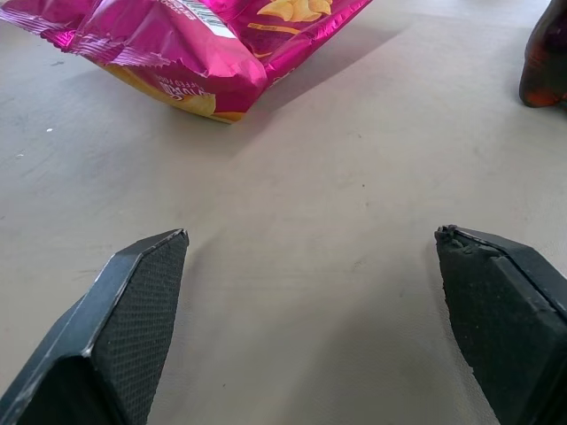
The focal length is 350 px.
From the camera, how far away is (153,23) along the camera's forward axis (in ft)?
0.40

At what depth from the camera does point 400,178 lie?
12.9 cm

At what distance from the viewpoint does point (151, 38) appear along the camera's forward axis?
124mm

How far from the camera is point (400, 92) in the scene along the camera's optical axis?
161 mm

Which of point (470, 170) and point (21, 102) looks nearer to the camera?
point (470, 170)

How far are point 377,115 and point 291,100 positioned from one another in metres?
0.04

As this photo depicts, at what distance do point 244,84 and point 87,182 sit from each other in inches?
2.97

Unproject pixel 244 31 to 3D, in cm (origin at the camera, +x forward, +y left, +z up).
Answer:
(16.6, 1.6, 8.6)

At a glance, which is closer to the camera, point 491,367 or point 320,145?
point 491,367

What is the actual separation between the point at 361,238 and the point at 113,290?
76 millimetres

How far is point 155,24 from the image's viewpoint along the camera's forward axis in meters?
0.12

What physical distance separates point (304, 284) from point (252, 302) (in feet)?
0.05

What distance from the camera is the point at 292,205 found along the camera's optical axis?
4.92 inches

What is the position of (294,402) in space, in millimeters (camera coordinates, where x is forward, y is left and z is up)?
(86, -4, -47)

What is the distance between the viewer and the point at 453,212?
11.7 centimetres

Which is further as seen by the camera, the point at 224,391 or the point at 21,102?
the point at 21,102

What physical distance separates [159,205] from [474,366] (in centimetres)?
11.0

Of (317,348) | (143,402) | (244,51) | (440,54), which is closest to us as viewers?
(143,402)

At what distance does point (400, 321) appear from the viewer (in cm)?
9.6

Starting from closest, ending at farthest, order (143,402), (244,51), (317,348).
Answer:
(143,402) < (317,348) < (244,51)

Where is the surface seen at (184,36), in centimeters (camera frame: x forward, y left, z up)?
(12.0, 3.2, 6.1)

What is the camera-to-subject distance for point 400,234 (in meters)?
0.11
